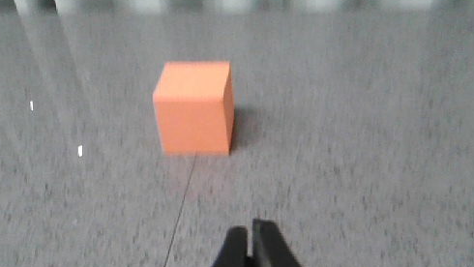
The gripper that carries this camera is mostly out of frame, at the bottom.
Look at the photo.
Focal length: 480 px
Horizontal alignment with the orange cube requires moving which way, left or right?
Left.

how much further forward from the fingertips to the orange cube
[centimetres]
Roughly 27.9 centimeters.

